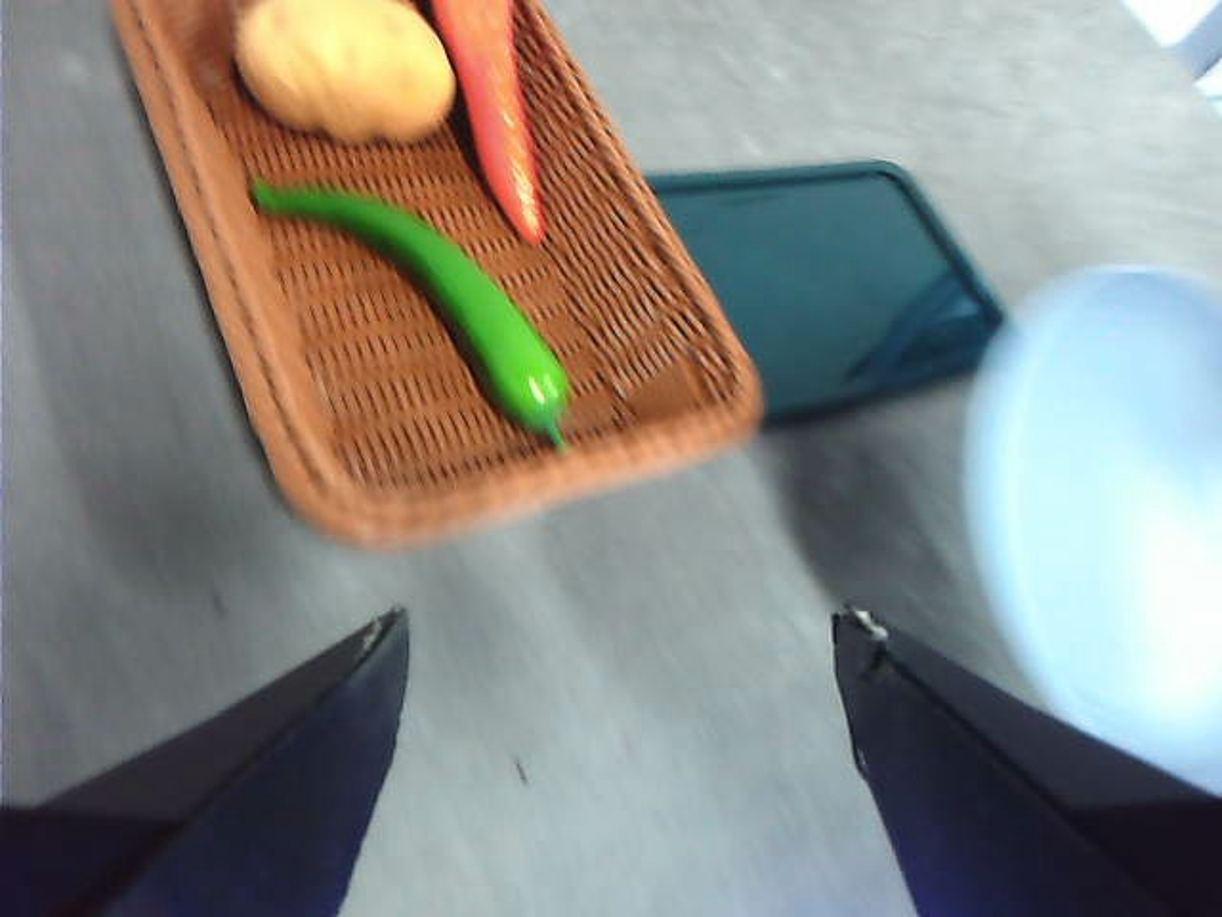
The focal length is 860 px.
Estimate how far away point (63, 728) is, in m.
0.275
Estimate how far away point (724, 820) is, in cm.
33.6
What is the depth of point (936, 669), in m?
0.106
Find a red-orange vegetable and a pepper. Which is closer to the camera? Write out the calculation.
Red-orange vegetable: at (491, 117), depth ≈ 40.3 cm
Pepper: at (478, 310), depth ≈ 36.0 cm
Comparison: 36.0 < 40.3
Closer to the camera: pepper
